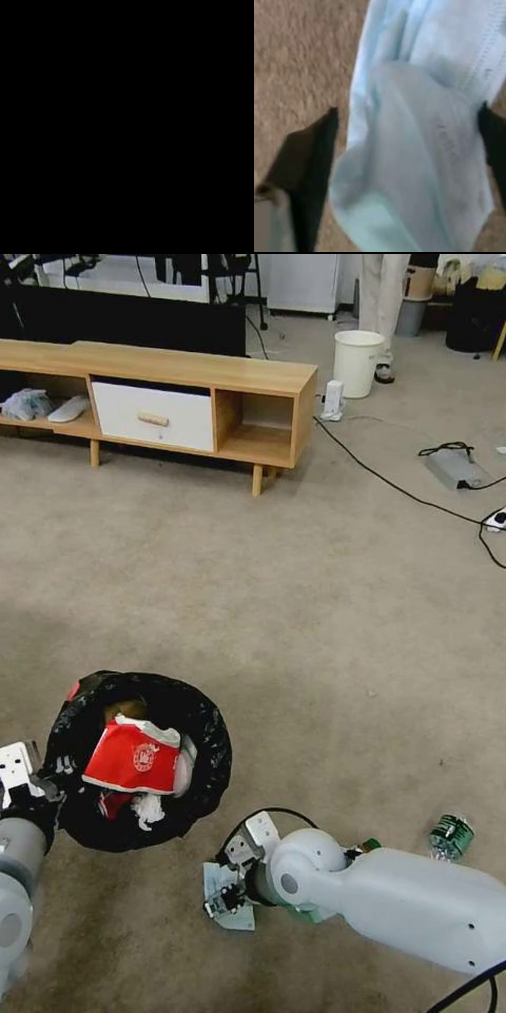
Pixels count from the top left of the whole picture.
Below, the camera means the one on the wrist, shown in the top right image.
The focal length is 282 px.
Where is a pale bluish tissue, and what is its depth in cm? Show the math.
Position in the image: (431, 96)
Edges: (349, 107), (480, 135)
Apparent span = sqrt((480 - 349)^2 + (135 - 107)^2) = 134 px
True span ≈ 6.1 cm
Depth = focal length * true span / apparent span = 282 * 6.1 / 134 = 12.8 cm
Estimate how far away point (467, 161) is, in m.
0.121
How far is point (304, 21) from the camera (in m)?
0.159
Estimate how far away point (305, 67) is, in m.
0.161
